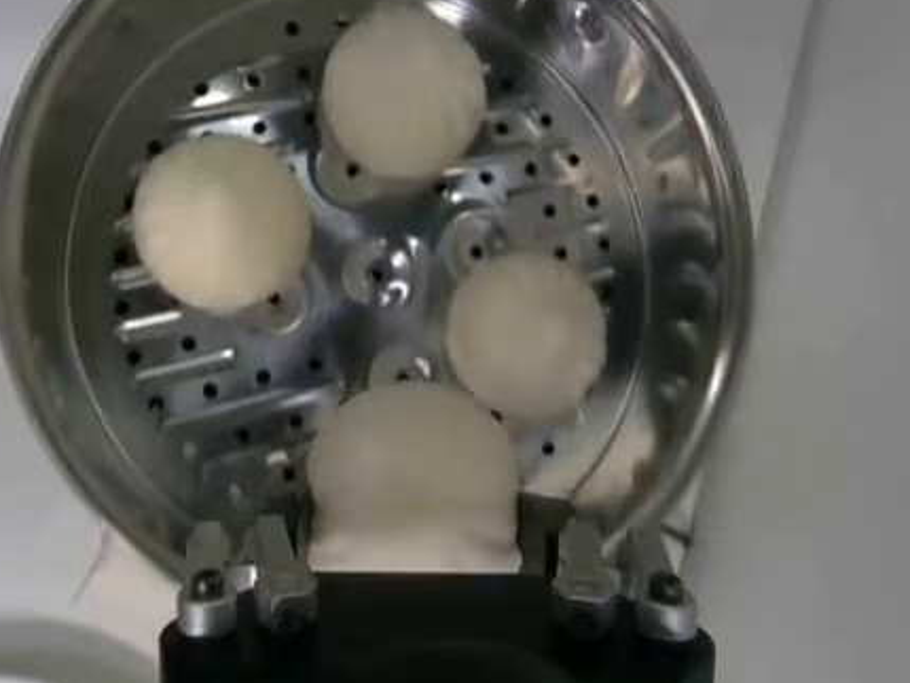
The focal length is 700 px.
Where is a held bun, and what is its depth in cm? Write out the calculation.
Pixel: (409, 474)
Endpoints: (307, 476), (517, 476)
Apparent span = 517 - 307 = 210 px
Physical span ≈ 7.2 cm
Depth = focal length · physical span / apparent span = 700 · 7.2 / 210 = 24.0 cm
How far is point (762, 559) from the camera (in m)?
0.438
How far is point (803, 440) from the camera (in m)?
0.436
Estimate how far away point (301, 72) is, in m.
0.333
